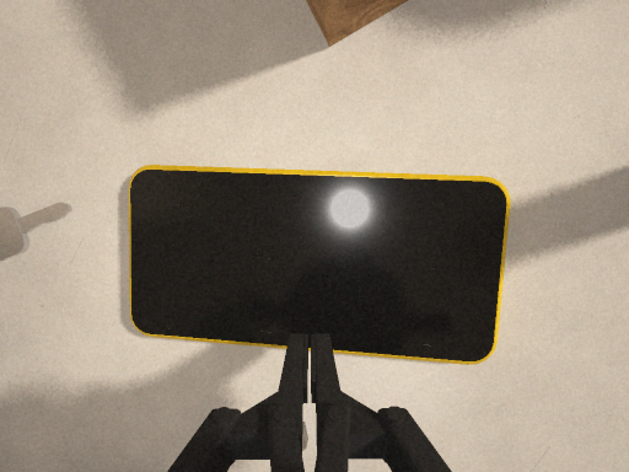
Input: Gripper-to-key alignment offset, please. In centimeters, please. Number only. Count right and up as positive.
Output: -12.5, +2.7
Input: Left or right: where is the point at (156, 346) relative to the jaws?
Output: left
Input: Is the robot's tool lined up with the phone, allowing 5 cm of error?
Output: Yes.
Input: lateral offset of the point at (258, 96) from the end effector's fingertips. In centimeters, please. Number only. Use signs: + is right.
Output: -2.0
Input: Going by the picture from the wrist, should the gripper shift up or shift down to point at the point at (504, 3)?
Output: up
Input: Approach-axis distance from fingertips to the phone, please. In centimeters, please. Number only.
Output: 2.3
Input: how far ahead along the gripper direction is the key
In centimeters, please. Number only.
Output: 4.8
